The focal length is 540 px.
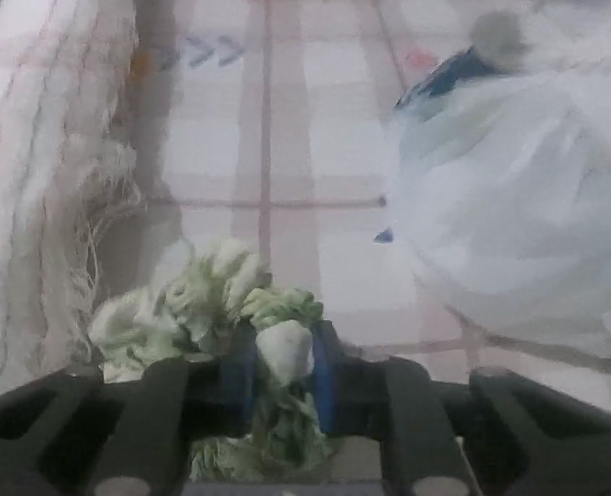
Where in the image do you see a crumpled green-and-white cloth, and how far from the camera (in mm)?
[206,294], 145 mm

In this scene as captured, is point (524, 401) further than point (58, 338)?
No

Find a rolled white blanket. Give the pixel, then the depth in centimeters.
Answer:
[47, 77], 21.0 centimeters

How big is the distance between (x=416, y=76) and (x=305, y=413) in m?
0.237

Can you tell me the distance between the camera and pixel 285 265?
225 millimetres

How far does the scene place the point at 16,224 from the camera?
16.4cm

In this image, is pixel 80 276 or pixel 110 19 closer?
pixel 80 276

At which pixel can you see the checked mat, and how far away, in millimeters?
[278,120], 281 millimeters

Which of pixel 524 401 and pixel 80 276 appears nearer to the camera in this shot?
pixel 524 401

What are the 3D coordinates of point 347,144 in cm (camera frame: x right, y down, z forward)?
(2.2, -5.3, 27.1)

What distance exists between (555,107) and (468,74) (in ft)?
0.219

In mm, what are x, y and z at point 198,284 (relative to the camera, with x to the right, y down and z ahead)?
(-29, 10, 147)

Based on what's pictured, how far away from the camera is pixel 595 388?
0.188 metres

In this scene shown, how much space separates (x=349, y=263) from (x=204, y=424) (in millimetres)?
142

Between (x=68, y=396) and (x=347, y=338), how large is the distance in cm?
13.6

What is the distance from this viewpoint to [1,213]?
0.163m

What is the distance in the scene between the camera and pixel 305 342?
0.129m

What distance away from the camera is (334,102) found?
292mm

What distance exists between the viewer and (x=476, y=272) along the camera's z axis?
194 millimetres

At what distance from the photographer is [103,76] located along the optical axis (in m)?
0.234
